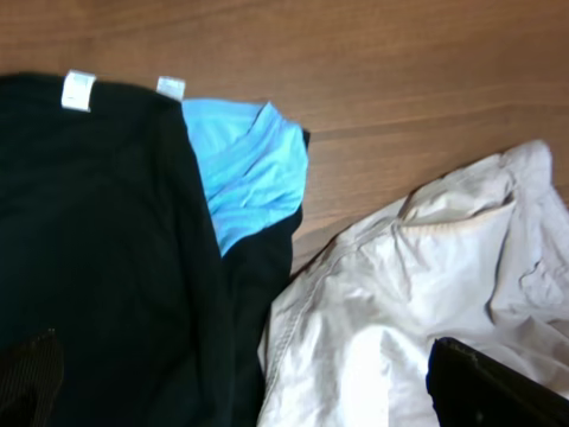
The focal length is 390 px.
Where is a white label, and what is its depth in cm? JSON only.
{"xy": [78, 81], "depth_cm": 36.2}
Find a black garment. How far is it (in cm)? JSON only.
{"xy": [39, 225], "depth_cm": 32.9}
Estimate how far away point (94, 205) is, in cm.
34.7
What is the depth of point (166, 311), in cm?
33.9
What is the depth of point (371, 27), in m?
0.425
